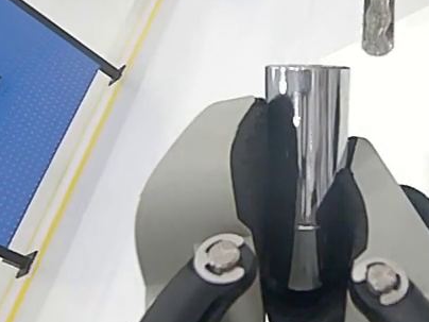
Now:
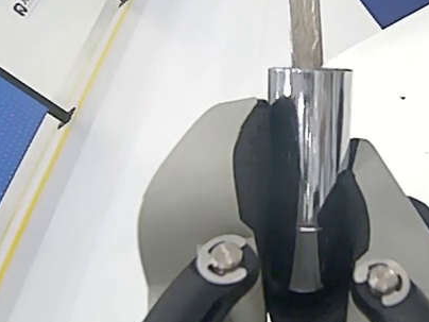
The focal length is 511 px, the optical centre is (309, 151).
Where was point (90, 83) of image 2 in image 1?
[140, 41]
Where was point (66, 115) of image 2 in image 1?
[116, 72]
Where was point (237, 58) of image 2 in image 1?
[284, 20]
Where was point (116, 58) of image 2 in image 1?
[165, 17]
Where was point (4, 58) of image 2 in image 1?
[58, 15]
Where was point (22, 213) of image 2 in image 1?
[75, 165]
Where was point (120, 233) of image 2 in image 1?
hidden
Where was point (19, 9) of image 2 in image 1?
out of view
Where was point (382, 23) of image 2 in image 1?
out of view
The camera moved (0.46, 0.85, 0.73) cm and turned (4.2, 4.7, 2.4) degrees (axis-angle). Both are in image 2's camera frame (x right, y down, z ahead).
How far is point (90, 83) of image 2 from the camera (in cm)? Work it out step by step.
Same point in image 1: (140, 41)
Lens distortion: small
With the camera's turn undone = (140, 41) rotated by (-4.2, -4.7, -2.4) degrees = (91, 85)
Disparity in y = 85 - 83 = 2 px, too small to triangulate
Depth ≈ 370.3 cm
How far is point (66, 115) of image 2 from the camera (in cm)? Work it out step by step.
Same point in image 1: (116, 72)
Lens distortion: small
With the camera's turn undone = (116, 72) rotated by (-4.2, -4.7, -2.4) degrees = (66, 117)
Disparity in y = 117 - 115 = 2 px, too small to triangulate
Depth ≈ 350.0 cm
